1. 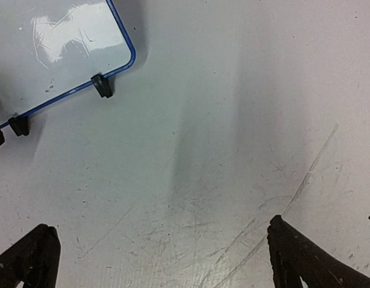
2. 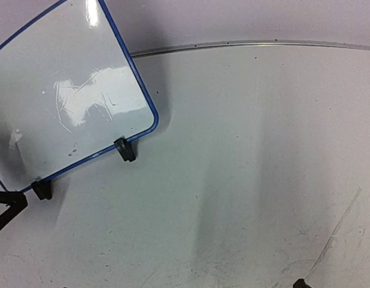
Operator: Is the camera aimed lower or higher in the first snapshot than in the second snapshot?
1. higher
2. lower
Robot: 2
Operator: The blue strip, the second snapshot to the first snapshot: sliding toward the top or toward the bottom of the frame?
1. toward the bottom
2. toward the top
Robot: 2
